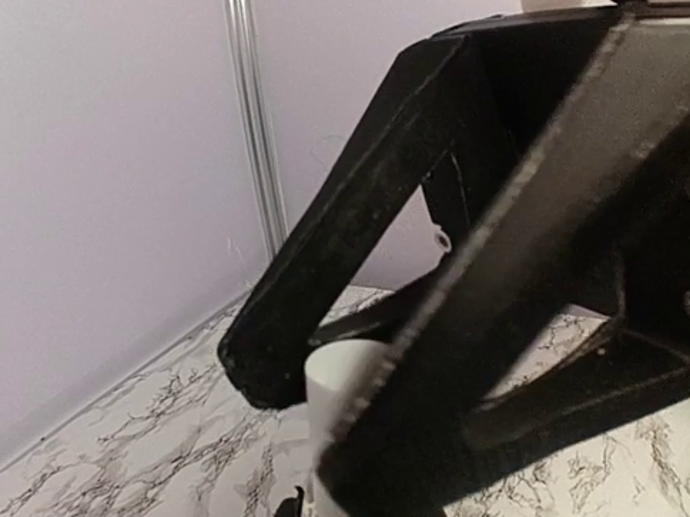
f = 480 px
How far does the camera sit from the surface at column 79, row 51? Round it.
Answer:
Approximately 55 centimeters.
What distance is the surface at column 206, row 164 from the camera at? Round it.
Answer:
Roughly 77 centimeters.
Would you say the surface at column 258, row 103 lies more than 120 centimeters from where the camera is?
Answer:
no
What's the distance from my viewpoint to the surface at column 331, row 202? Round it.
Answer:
Approximately 8 centimeters.
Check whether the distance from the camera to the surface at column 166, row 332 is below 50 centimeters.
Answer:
no
